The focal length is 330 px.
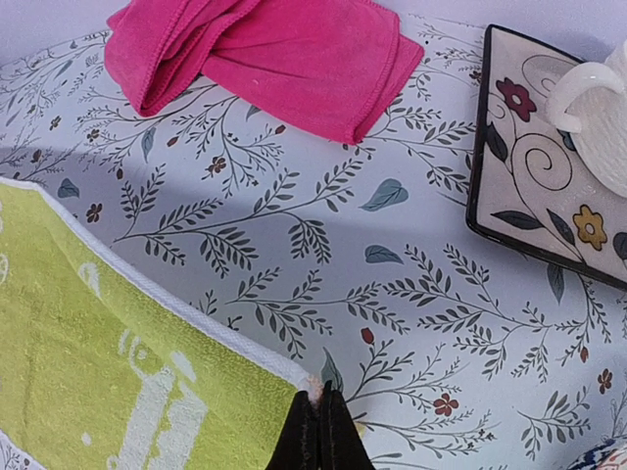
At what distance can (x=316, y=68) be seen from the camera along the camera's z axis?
0.234 m

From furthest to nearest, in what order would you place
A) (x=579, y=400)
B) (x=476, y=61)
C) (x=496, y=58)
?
(x=476, y=61) → (x=496, y=58) → (x=579, y=400)

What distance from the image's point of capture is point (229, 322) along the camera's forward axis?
0.190 metres

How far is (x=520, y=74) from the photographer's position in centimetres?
22.2

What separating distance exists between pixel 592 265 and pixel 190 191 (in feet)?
0.905

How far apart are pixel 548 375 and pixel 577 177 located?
142 millimetres

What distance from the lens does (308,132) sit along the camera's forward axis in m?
0.227

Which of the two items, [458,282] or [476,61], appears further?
[476,61]

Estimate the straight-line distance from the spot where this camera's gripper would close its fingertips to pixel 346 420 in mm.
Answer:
22

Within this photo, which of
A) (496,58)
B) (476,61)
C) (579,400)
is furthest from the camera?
(476,61)

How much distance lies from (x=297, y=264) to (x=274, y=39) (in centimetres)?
18.5

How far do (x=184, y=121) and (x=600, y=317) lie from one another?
1.125 ft

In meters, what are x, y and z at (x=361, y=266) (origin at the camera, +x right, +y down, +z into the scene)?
(0.027, 0.020, 0.195)

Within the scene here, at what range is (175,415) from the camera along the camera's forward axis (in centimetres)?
17.3

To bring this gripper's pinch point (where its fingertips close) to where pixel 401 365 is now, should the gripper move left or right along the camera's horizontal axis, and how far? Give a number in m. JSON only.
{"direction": "right", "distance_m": 0.047}

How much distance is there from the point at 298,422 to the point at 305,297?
11.9cm

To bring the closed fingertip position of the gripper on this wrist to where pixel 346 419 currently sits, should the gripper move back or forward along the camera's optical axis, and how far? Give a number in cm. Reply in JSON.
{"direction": "back", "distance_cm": 2.0}

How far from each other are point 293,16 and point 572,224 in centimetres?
26.2

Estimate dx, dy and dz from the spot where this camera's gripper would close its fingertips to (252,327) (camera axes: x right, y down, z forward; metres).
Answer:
(-0.038, 0.003, 0.095)

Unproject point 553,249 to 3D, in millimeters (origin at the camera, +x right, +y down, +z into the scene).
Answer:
(148, 10, 171)

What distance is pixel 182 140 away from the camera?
23.3 cm

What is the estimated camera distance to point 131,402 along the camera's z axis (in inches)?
6.91

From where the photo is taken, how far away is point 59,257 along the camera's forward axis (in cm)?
21.1

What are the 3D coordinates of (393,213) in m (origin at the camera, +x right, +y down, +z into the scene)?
(0.049, -0.012, 0.204)

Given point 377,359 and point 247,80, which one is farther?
point 247,80

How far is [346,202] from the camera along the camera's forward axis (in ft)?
0.684
